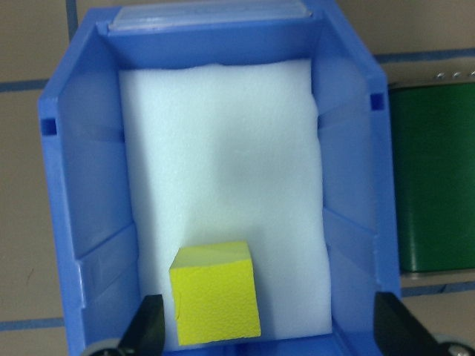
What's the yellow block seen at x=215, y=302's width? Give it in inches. 2.4 in or so.
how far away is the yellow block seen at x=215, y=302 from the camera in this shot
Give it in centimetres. Somewhere near 25.4 cm.
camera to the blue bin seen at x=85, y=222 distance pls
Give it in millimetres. The depth is 224 mm.
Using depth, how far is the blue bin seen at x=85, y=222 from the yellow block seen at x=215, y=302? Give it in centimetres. Around 10.8 cm.
